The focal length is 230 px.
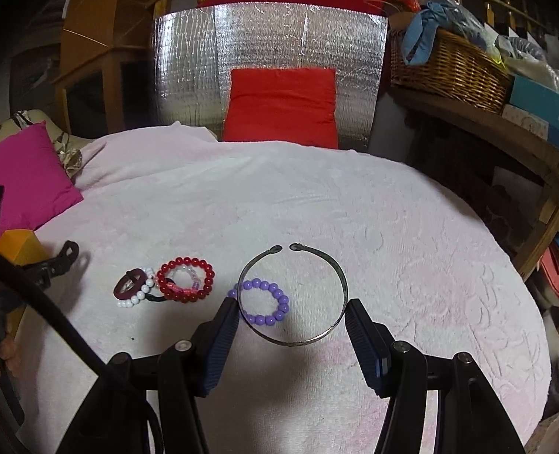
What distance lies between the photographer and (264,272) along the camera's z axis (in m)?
0.25

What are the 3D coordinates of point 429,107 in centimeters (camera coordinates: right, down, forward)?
(46.5, -39.1, 53.2)

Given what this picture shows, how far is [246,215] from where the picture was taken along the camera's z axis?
0.33 meters

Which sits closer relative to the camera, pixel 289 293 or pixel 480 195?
pixel 289 293

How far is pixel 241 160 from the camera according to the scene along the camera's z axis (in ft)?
1.73

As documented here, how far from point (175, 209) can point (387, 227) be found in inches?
13.43

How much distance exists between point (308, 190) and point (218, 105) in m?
0.74

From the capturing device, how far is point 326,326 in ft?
0.64

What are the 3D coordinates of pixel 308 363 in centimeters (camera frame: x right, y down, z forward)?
(2.3, 11.4, 16.5)

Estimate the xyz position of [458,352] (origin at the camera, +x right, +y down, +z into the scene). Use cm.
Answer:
(19.0, 13.0, 15.8)

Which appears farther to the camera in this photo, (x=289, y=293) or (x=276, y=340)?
(x=289, y=293)

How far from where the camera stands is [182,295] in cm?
21.1

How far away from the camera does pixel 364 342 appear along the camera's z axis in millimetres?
79

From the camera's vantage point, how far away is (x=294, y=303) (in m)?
0.21

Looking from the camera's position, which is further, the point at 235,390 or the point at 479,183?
the point at 479,183

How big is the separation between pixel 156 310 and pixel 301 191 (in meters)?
0.30

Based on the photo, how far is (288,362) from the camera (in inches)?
6.54

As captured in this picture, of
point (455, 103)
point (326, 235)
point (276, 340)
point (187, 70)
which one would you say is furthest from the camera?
point (187, 70)

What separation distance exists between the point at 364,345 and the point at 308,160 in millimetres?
507

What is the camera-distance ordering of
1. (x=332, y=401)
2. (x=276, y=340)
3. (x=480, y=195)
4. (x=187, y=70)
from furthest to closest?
(x=187, y=70) → (x=480, y=195) → (x=276, y=340) → (x=332, y=401)

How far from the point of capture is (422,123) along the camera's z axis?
2.702ft

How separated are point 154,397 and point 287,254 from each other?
21.1 cm

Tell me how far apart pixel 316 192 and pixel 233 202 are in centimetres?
14.6
